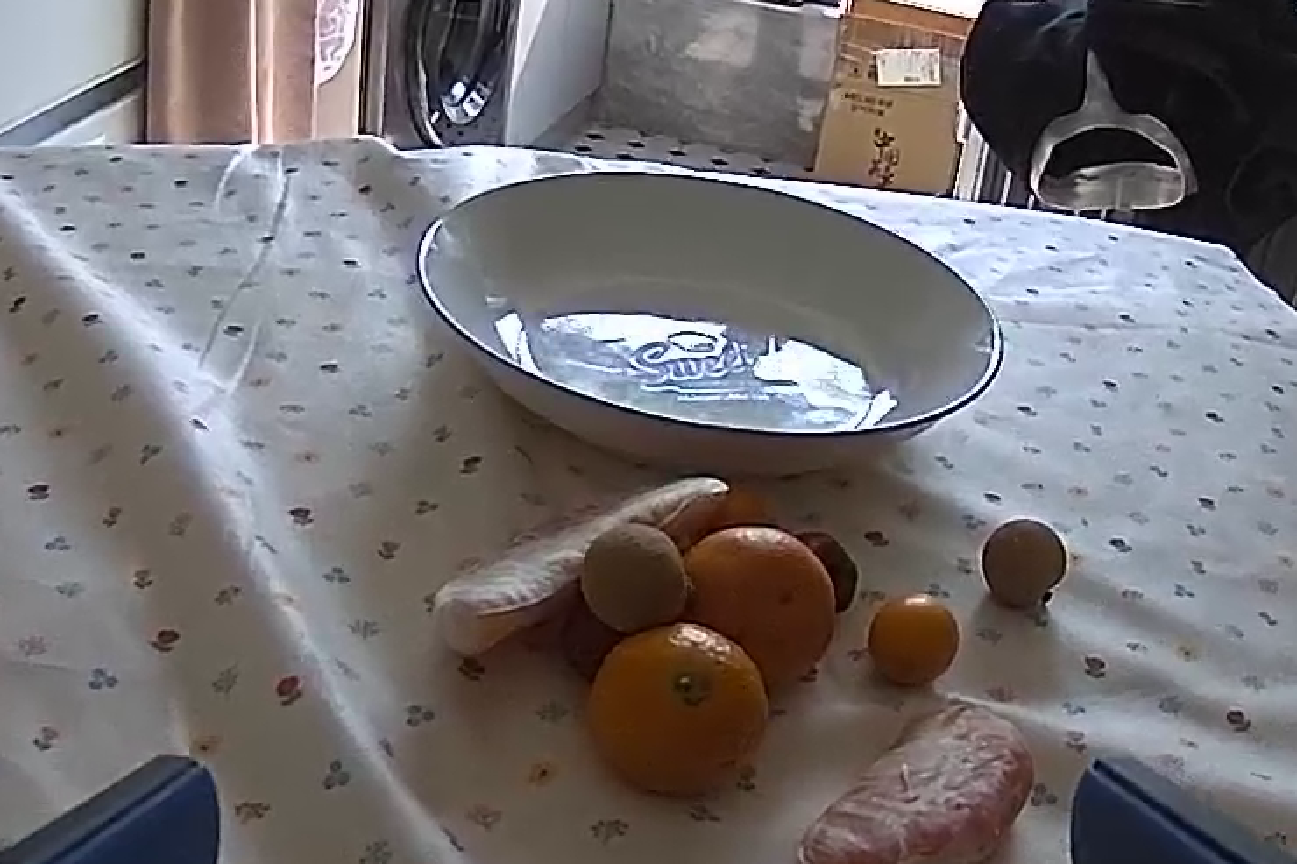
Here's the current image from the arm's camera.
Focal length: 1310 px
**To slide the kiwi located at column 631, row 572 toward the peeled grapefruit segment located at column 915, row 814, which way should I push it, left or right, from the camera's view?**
Right

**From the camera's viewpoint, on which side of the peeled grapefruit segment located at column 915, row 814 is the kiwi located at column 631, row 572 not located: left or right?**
Right

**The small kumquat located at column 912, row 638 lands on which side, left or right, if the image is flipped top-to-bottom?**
Right

